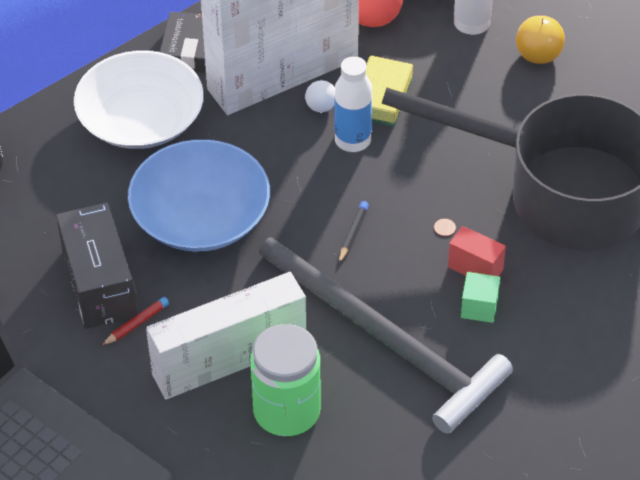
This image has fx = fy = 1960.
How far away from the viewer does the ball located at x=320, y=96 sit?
2.45 metres
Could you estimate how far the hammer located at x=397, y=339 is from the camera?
2.23 metres
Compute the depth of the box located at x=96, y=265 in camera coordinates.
2.24 metres
